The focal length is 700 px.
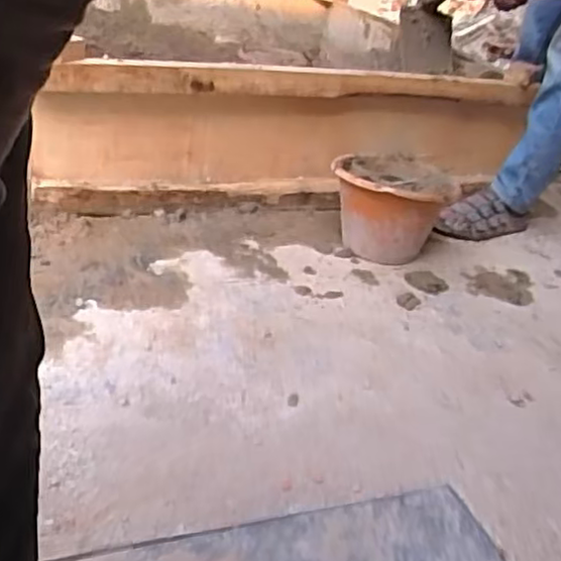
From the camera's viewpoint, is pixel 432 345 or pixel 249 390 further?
pixel 432 345

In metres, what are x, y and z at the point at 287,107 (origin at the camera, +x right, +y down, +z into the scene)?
(0.014, -0.367, 1.481)

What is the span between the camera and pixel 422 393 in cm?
103.7

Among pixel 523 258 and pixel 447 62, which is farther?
pixel 447 62

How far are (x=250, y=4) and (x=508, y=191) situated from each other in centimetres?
125.6

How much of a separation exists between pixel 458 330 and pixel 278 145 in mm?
580

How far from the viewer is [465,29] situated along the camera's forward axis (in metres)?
2.477

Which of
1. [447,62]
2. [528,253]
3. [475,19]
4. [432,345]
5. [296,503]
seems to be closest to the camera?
[296,503]

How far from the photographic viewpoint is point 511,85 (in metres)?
1.604

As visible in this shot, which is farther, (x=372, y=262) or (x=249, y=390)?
(x=372, y=262)

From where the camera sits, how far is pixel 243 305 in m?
1.185

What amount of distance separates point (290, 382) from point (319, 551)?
30.7 cm

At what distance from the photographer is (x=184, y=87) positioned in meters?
1.347

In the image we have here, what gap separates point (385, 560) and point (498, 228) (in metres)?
0.962

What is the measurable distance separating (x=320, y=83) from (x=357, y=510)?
91.5 cm

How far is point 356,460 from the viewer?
2.948 ft

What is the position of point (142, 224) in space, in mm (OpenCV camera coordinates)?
(-274, -111, 1389)

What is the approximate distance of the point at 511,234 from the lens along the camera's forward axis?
155.5 centimetres

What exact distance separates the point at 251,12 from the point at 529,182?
1.265 m

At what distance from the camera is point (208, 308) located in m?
1.171

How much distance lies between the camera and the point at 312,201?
5.111 feet

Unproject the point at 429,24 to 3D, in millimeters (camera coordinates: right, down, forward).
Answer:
(381, -655, 1795)

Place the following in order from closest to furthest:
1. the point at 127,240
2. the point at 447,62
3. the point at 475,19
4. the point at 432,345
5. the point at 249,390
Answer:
the point at 249,390 → the point at 432,345 → the point at 127,240 → the point at 447,62 → the point at 475,19
